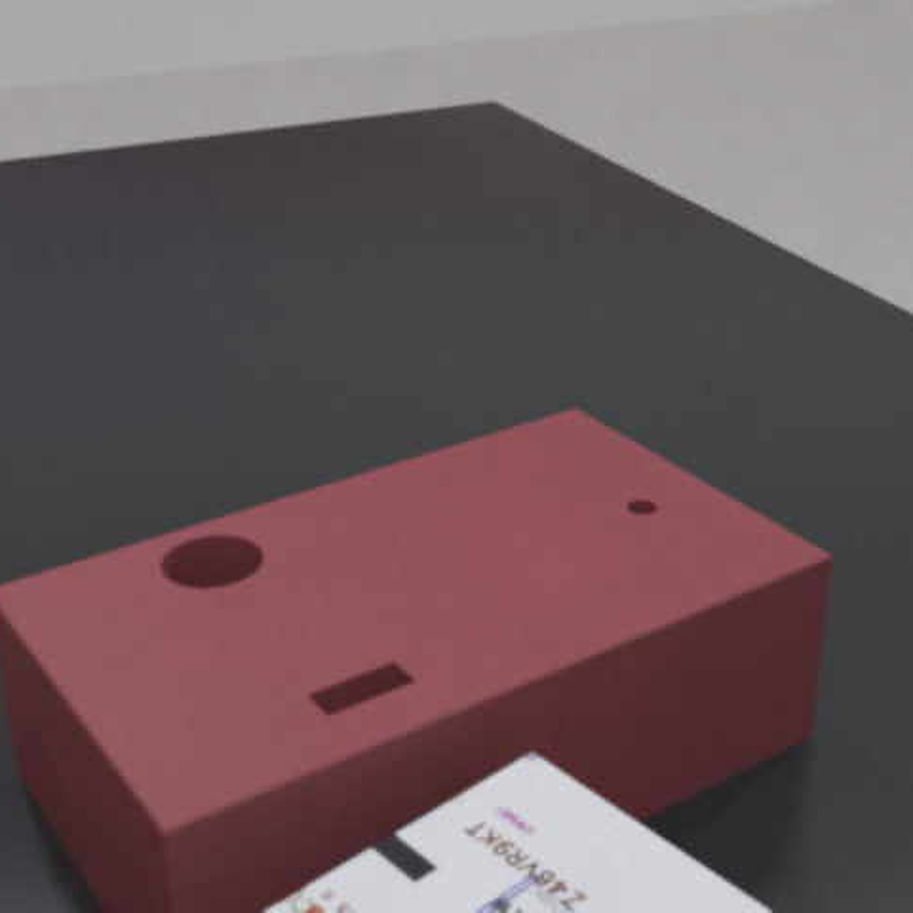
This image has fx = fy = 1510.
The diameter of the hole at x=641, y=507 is 7 mm.
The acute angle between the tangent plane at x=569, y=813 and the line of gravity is 90°.
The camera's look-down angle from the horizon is 27°.
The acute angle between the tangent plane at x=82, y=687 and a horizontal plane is 0°.
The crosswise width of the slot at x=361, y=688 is 8 mm.
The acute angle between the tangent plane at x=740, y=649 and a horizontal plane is 90°.
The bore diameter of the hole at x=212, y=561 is 22 mm.
